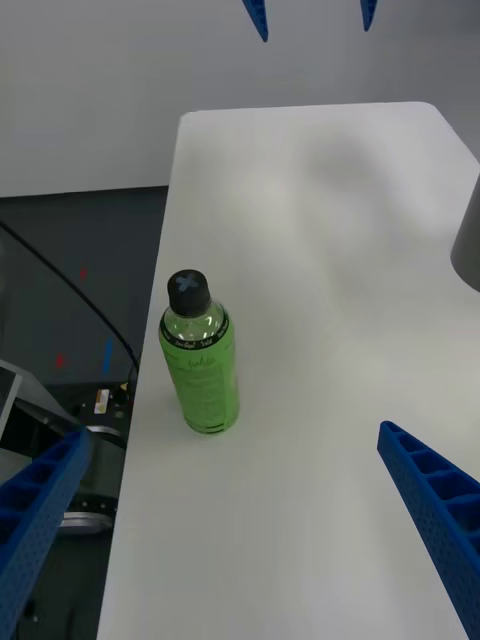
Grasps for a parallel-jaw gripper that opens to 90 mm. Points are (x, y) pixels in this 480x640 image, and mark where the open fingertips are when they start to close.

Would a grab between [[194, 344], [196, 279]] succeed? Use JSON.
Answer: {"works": true}

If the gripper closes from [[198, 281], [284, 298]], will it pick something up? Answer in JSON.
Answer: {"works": false, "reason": "slips"}

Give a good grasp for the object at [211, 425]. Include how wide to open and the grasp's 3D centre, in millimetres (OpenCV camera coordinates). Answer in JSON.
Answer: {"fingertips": [[151, 316], [231, 309]], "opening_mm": 62, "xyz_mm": [-35, -8, 307]}

